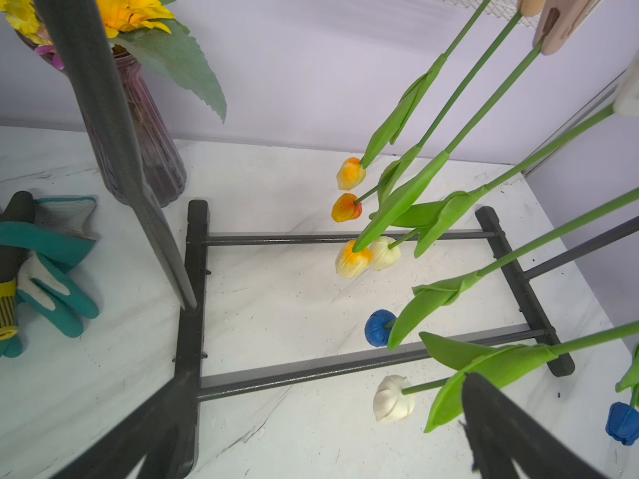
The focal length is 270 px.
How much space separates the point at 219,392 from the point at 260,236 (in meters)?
0.21

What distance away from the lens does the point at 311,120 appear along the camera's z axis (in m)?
0.53

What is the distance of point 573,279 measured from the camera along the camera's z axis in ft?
1.85

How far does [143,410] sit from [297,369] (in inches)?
12.14

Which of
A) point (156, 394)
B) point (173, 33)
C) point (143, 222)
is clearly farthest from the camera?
point (173, 33)

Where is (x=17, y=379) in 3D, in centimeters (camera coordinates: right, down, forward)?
(-31.3, 13.6, 29.5)

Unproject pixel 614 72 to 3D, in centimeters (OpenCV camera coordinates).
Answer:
(61.9, -32.8, 53.0)

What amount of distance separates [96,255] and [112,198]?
3.43 inches

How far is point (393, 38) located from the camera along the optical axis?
1.383 feet

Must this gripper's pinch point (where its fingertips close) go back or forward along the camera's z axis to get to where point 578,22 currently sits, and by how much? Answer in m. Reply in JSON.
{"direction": "forward", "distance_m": 0.042}

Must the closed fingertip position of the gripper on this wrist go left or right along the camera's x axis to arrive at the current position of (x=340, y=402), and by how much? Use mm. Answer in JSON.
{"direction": "right", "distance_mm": 24}

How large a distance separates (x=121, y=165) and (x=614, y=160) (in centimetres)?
87.8

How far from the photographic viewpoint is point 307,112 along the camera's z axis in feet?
1.67

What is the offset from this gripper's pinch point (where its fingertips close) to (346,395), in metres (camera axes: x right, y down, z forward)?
(0.031, 0.144, 0.261)

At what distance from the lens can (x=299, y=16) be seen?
15.03 inches

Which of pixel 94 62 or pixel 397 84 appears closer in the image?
pixel 94 62

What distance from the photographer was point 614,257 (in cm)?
57.4

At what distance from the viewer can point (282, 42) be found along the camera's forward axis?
16.03 inches

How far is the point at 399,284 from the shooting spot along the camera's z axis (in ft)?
1.49

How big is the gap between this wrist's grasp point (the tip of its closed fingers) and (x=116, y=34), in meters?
0.27

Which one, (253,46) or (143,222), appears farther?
(253,46)

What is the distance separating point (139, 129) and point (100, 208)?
0.14m

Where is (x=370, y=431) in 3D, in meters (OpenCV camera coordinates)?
(0.066, 0.230, 0.345)

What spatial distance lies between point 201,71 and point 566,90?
0.73 m

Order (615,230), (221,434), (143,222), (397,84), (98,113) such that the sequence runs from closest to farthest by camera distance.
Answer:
1. (98,113)
2. (143,222)
3. (221,434)
4. (615,230)
5. (397,84)

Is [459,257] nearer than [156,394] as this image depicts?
No

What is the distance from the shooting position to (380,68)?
460 mm
